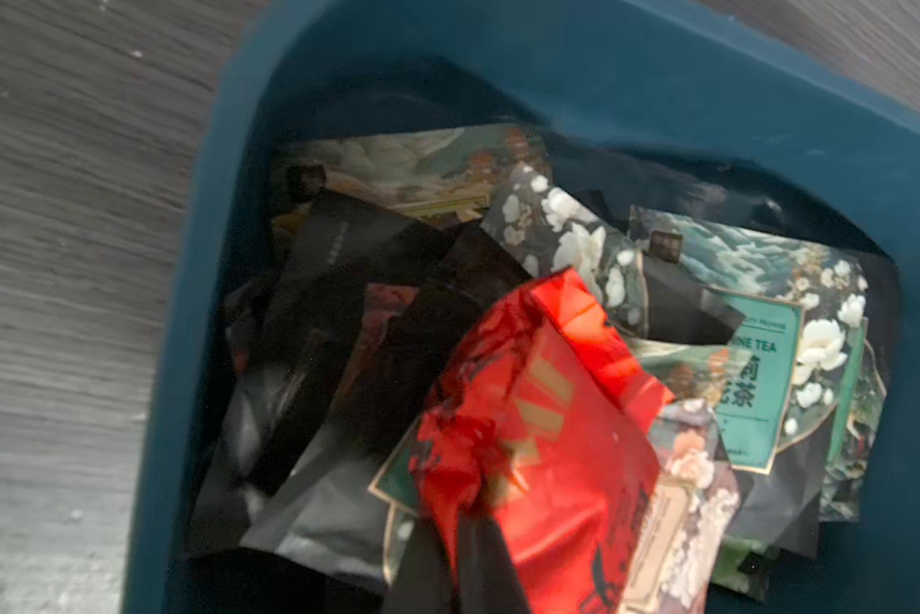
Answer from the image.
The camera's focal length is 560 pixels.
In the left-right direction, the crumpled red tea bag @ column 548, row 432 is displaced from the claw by 18 mm right.
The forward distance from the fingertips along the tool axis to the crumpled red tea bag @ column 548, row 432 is 6 mm.
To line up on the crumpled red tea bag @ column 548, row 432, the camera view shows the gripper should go up.
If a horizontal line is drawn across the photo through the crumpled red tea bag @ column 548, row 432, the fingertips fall below it.
